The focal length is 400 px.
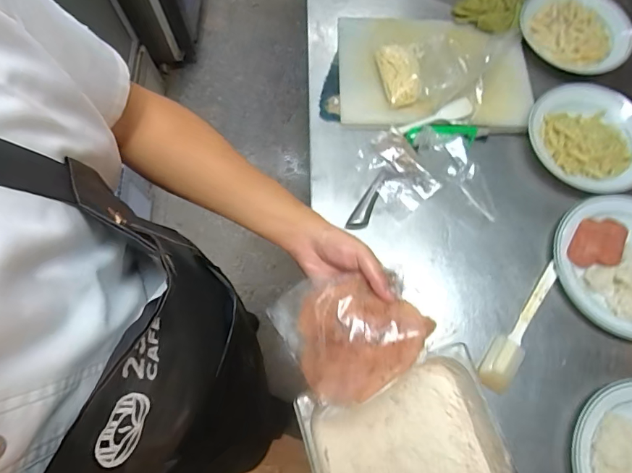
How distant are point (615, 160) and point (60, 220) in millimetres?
862

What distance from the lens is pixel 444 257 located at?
0.701m

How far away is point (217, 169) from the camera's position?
0.451 meters

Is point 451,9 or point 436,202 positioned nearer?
point 436,202

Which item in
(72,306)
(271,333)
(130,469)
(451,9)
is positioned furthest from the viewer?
(271,333)

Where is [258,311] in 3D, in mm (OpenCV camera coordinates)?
(-211, 277, 1489)

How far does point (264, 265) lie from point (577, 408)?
1.114m

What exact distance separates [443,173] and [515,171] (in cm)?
18.4

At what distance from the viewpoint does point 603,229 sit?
0.692 m

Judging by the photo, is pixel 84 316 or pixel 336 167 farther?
pixel 336 167

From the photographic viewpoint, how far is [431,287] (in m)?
0.697

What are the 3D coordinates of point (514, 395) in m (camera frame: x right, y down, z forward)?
(0.314, 0.251, 0.634)

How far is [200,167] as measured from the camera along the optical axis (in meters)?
0.444

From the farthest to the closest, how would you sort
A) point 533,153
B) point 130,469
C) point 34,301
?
1. point 533,153
2. point 130,469
3. point 34,301

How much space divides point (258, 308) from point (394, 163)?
3.112ft

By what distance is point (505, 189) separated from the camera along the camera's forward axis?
0.727 metres

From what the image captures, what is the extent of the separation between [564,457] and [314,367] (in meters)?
0.438

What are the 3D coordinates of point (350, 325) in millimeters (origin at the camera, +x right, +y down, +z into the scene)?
(39, 98, 445)

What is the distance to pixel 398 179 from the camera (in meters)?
0.711

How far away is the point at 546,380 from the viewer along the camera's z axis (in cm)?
64.5

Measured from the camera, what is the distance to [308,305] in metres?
0.478

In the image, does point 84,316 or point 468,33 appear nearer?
point 84,316

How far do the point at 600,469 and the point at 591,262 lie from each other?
313 mm
